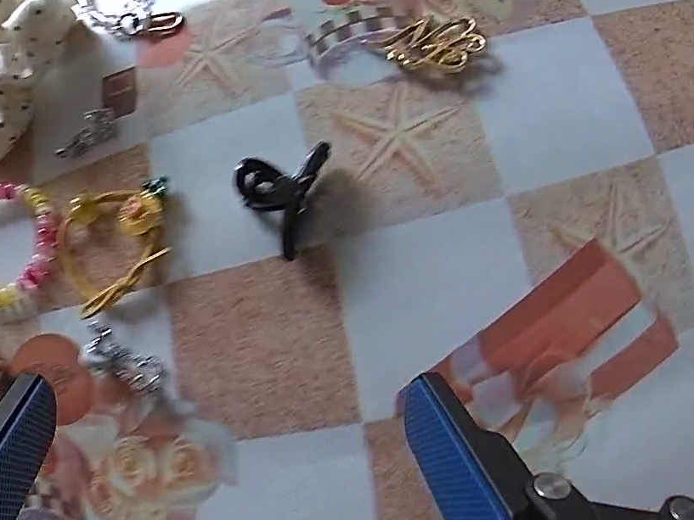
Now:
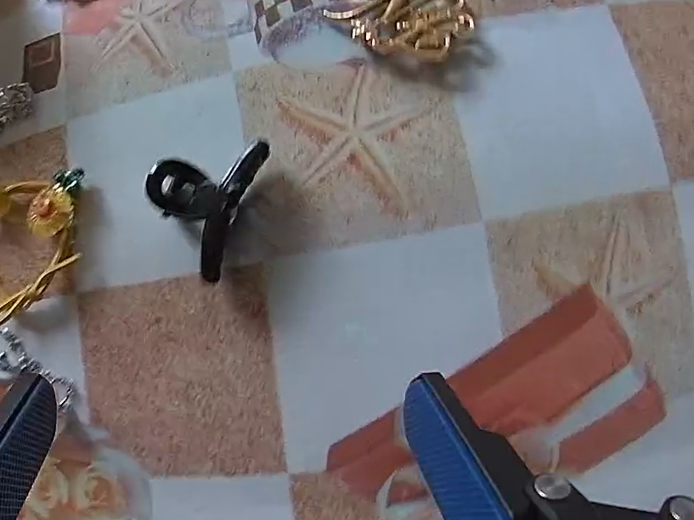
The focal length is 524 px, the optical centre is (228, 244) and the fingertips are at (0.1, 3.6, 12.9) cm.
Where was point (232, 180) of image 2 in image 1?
[303, 174]
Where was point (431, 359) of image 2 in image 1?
[474, 310]
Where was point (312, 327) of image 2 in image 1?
[375, 294]
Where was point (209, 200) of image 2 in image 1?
[285, 191]
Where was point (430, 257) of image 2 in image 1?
[465, 227]
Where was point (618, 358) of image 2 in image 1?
[630, 298]
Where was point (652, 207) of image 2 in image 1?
[643, 174]
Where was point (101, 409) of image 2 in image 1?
[189, 384]
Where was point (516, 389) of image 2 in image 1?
[547, 331]
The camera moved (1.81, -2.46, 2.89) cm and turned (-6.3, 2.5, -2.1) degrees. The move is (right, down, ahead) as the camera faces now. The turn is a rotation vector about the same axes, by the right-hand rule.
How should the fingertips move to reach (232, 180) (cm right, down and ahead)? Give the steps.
Same point in image 1: (303, 174)
Lens distortion: small
Corrected for the turn = (303, 174) rotated by (6.3, -2.5, 2.1) degrees = (285, 117)
Disparity in y = 117 − 180 = -63 px
Pixels from centre = 117 − 244 = -127 px
Depth = (focal length × move down − pixels from centre × move ahead) ÷ disparity = (524 × (-2.46) − (-127) × 2.89) ÷ (-63) = (-1289.04 − (-367.03)) ÷ (-63) = -922.01 ÷ (-63) = 14.6 cm
Right of the camera = (x − centre x) × depth ÷ focal length = (232 − 228) × 14.6 ÷ 524 = 0.1 cm
Down from the camera = (y − centre y) × depth ÷ focal length = (180 − 244) × 14.6 ÷ 524 = -1.8 cm
From the fingertips = (right, down, depth) − fingertips = (0.1, -1.8, 14.6) − (0.1, 3.6, 12.9) = (0.0, -5.4, 1.7) cm
Would the fingertips close on that exact spot? no
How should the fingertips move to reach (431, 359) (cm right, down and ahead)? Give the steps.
Same point in image 1: (474, 310)
Lens distortion: significant, but it mostly cancels in the depth
Corrected for the turn = (474, 310) rotated by (6.3, -2.5, 2.1) degrees = (443, 260)
Disparity in y = 260 − 359 = -99 px
Pixels from centre = 260 − 244 = 16 px
Depth = (focal length × move down − pixels from centre × move ahead) ÷ disparity = (524 × (-2.46) − 16 × 2.89) ÷ (-99) = (-1289.04 − 46.24) ÷ (-99) = -1335.28 ÷ (-99) = 13.5 cm
Right of the camera ≈ 5.6 cm
Down from the camera ≈ 3.2 cm
From the fingertips = (right, down, depth) − fingertips = (5.6, 3.2, 13.5) − (0.1, 3.6, 12.9) = (5.5, -0.4, 0.6) cm
Would the fingertips close on that exact spot? no
